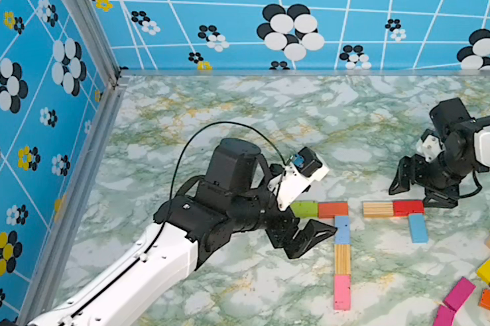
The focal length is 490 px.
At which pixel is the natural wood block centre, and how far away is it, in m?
(372, 209), 0.981 m
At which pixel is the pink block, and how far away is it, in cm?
(341, 284), 88.5 cm
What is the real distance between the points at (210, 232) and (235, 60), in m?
0.72
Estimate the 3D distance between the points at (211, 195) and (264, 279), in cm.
33.1
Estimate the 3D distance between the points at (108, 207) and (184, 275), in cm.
50.8
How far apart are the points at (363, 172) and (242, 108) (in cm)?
33.0
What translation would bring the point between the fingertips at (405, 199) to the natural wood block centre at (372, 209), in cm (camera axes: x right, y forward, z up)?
-6.6, -0.2, -2.1
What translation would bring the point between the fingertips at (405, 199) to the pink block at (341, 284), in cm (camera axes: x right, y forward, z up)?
-13.4, -9.8, -13.9
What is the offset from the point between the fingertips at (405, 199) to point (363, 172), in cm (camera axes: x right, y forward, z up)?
-8.0, 6.0, 4.7
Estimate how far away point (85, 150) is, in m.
1.14
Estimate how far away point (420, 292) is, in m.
0.88
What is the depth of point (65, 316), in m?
0.45
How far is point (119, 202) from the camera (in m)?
1.00
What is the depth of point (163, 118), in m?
1.14
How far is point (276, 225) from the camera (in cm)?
71.5
